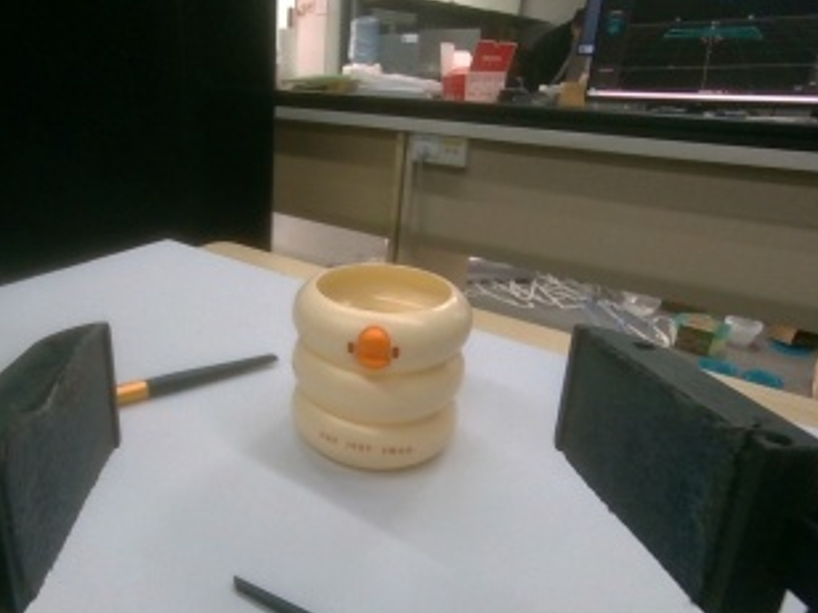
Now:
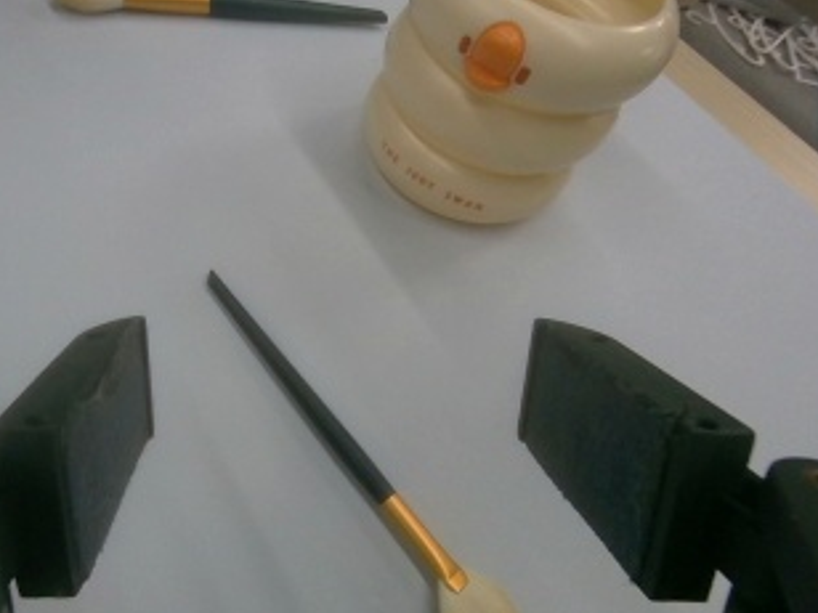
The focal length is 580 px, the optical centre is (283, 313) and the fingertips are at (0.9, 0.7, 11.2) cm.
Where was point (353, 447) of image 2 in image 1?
out of view
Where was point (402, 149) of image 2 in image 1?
[336, 432]
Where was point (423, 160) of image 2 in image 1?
[354, 433]
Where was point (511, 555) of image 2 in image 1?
out of view
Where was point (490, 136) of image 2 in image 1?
[393, 398]
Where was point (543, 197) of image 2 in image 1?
[448, 427]
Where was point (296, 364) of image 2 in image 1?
out of view
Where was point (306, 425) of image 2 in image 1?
out of view
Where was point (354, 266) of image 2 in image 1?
[342, 530]
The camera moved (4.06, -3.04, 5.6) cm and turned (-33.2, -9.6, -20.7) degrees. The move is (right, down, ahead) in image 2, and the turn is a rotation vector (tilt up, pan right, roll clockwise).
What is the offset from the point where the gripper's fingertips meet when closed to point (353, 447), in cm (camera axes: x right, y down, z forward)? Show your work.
Same point in image 1: out of view, so can't triangulate
Depth ≈ 20.2 cm
Right of the camera = (x - centre x) · depth / focal length = (353 - 283) · 20.2 / 580 = 2.4 cm
Down from the camera = (y - centre y) · depth / focal length = (447 - 313) · 20.2 / 580 = 4.7 cm
Offset = (right, down, depth) - fingertips = (2.4, 4.7, 20.2) - (0.9, 0.7, 11.2) = (1.5, 4.0, 9.0) cm
Between the fingers? no
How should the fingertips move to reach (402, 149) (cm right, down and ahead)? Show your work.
Same point in image 1: (336, 432)
Lens distortion: small
Corrected for the turn = (336, 432) rotated by (33.2, 9.6, 20.7) degrees = (457, 121)
Parallax in x = 457 - 402 = 55 px
Pixels from centre = 457 - 283 = 174 px
Depth = (focal length · move right - pixels from centre · move ahead) / parallax = (580 · 4.06 - 174 · 5.6) / 55 = (2354.8 - 974.4) / 55 = 1380.4 / 55 = 25.1 cm
Right of the camera = (x - centre x) · depth / focal length = (402 - 283) · 25.1 / 580 = 5.1 cm
Down from the camera = (y - centre y) · depth / focal length = (149 - 313) · 25.1 / 580 = -7.1 cm
Offset = (right, down, depth) - fingertips = (5.1, -7.1, 25.1) - (0.9, 0.7, 11.2) = (4.2, -7.8, 13.9) cm
Between the fingers? no
